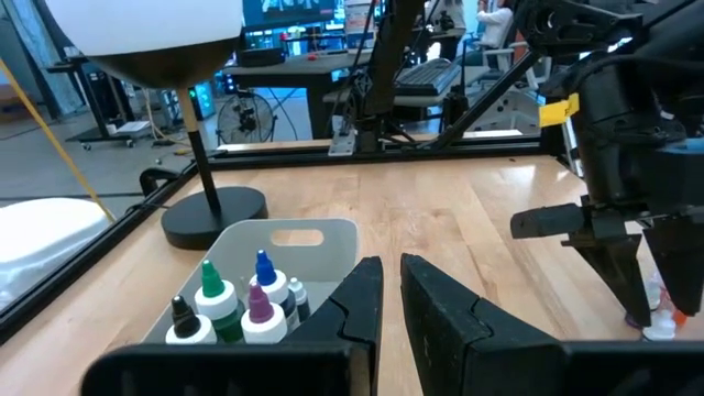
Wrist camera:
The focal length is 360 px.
In this image, the white cap at (663, 326) sits on the gripper's right.
The gripper's vertical error to the white cap at (663, 326), expressed in its own frame, is 13.1 cm down.
Only counting the approach direction, the bottle at (218, 304) is forward of the fingertip plane by 10.8 cm.
Relative to my fingers, the bottle at (218, 304) is on my left.
The range from the camera to the white cap at (663, 326) is 27.7 cm.
